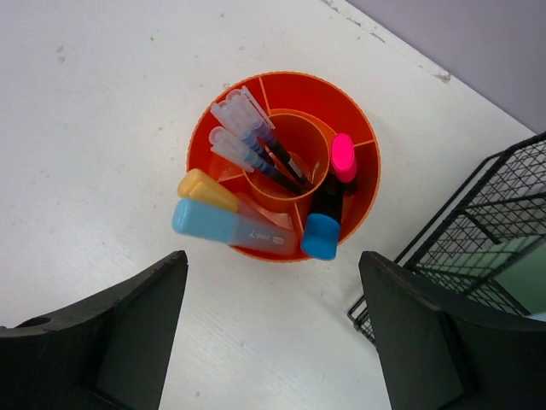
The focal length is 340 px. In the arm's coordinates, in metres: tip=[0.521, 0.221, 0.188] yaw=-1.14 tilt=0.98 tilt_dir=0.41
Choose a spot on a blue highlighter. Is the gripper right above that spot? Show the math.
Blue highlighter: pixel (322, 224)
Where the gripper would land: (270, 257)
Error right in the image ≈ 0.037 m
Error up in the image ≈ 0.023 m
Image right, in the arm's axes = (cos(yaw), sin(yaw)) = (cos(-1.14), sin(-1.14)) = (0.418, -0.909)
Image up, in the arm's axes = (-sin(yaw), cos(yaw)) = (0.909, 0.418)
Move = error right × image right + error up × image up = 0.037 × (0.418, -0.909) + 0.023 × (0.909, 0.418) = (0.036, -0.024) m
New position = tip + move = (0.521, 0.221) + (0.036, -0.024) = (0.557, 0.197) m
Distance to move = √(0.036² + (-0.024)²) = 0.043 m
Lined up (within 0.02 m)? 0.043 ≥ 0.02, so no
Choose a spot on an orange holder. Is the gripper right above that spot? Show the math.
Orange holder: pixel (308, 108)
Where the gripper would land: (270, 257)
Error right in the image ≈ 0.034 m
Error up in the image ≈ 0.127 m
Image right, in the arm's axes = (cos(yaw), sin(yaw)) = (cos(-1.14), sin(-1.14)) = (0.418, -0.909)
Image up, in the arm's axes = (-sin(yaw), cos(yaw)) = (0.909, 0.418)
Move = error right × image right + error up × image up = 0.034 × (0.418, -0.909) + 0.127 × (0.909, 0.418) = (0.130, 0.022) m
New position = tip + move = (0.521, 0.221) + (0.130, 0.022) = (0.651, 0.243) m
Distance to move = √(0.130² + 0.022²) = 0.132 m
Lined up (within 0.02 m)? 0.132 ≥ 0.02, so no
